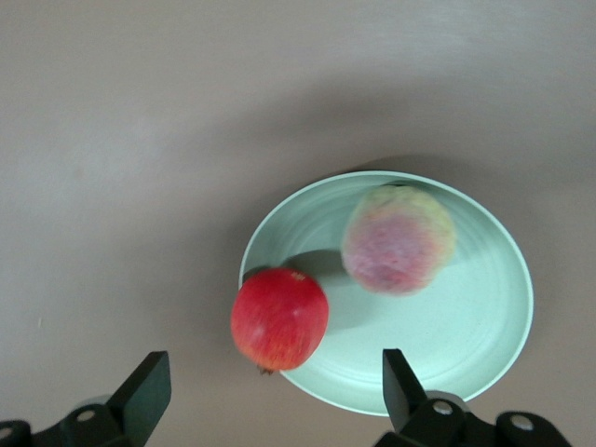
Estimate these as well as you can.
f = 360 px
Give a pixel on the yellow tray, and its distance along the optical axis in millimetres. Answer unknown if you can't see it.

unknown

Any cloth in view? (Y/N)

N

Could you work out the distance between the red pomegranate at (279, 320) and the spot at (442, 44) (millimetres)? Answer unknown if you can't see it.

roughly 224 mm

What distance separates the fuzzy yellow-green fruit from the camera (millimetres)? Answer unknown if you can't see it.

Looks like 231 mm.

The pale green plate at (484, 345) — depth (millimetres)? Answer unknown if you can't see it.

Somewhere near 295 mm.

